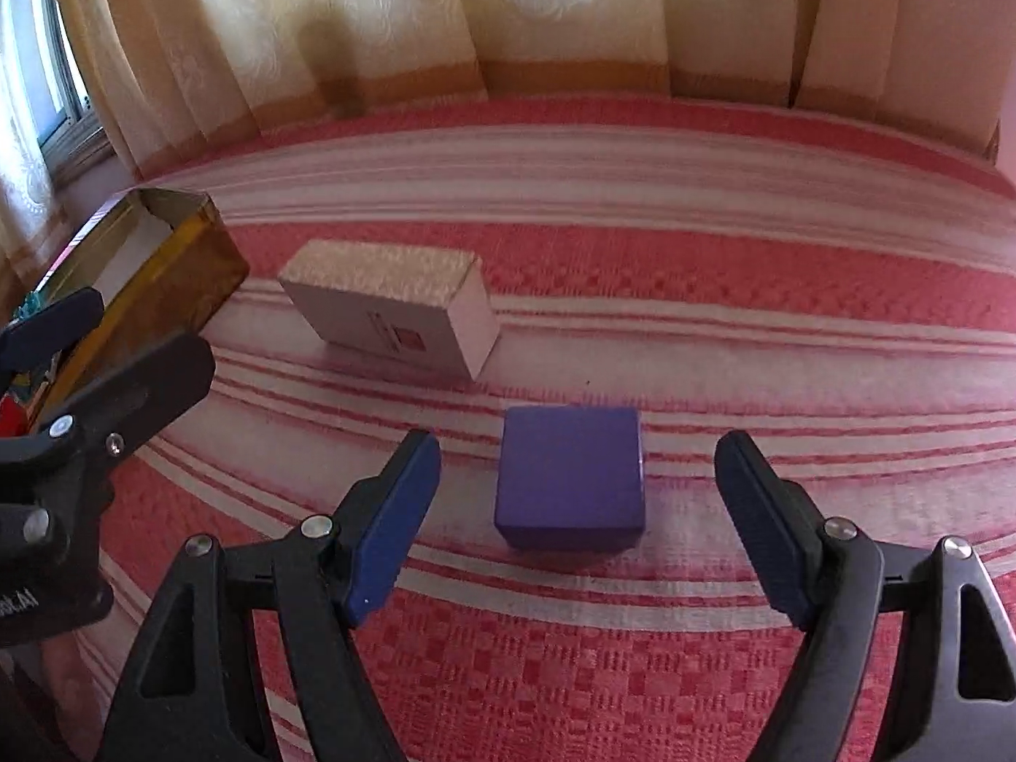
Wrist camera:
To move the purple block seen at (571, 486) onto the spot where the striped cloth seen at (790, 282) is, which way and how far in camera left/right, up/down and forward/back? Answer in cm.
9.8 centimetres right, then 5.9 centimetres up, then 7.5 centimetres forward

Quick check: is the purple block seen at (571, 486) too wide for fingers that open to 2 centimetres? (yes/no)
yes

